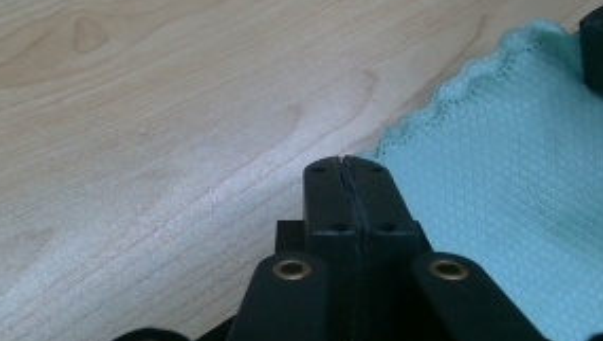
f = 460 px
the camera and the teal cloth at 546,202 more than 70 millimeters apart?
yes
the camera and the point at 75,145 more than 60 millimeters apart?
yes
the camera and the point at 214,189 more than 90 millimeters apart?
yes
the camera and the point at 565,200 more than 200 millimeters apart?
no
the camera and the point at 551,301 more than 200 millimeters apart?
no
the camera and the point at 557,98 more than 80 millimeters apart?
yes
